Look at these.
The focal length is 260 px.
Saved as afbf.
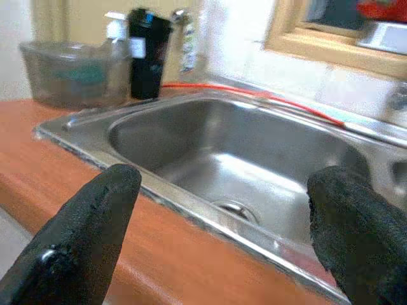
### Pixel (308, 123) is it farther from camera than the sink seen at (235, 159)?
no

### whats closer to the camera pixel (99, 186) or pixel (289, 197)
Pixel (99, 186), by the look of it.

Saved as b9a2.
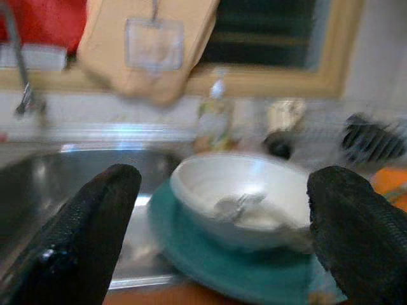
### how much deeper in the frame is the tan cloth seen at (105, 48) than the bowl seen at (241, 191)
26.3 cm more distance.

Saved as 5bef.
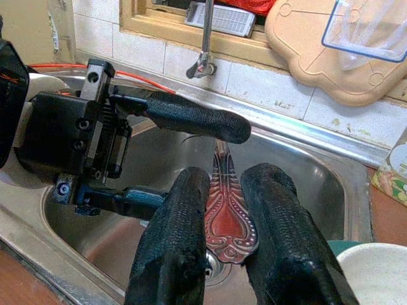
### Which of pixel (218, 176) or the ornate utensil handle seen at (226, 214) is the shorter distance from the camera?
The ornate utensil handle seen at (226, 214) is closer to the camera.

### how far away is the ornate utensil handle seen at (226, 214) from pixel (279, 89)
About 50.2 cm, straight-line.

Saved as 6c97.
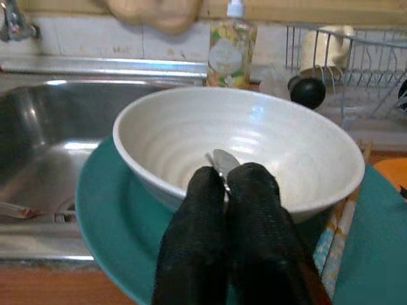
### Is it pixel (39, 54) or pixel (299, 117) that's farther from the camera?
That would be pixel (39, 54).

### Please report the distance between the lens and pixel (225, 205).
Around 8.1 cm.

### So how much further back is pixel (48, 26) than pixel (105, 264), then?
Just about 41.4 cm.

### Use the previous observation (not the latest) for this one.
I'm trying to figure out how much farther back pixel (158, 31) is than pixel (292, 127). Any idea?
By about 12.9 cm.

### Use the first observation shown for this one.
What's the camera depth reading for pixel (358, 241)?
Approximately 7.0 cm.

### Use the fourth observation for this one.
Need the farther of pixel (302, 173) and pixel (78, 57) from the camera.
The farther one is pixel (78, 57).

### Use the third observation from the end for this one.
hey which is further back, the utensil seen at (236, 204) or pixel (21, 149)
Pixel (21, 149) is the more distant one.

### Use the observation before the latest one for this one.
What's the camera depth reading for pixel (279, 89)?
I'd say 54.2 cm.

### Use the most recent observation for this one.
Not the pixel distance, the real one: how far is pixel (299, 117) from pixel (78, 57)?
Around 53.6 cm, point to point.

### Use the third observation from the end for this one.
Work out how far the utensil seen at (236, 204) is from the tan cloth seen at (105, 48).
I'd say 48.8 cm.

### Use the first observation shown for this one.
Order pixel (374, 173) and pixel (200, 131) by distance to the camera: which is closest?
Closer: pixel (374, 173)

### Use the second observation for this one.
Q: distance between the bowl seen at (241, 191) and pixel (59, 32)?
Around 57.4 cm, point to point.

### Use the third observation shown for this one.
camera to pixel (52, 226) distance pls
Around 28.8 cm.

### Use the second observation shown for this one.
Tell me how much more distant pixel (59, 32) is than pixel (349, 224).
52.6 cm more distance.

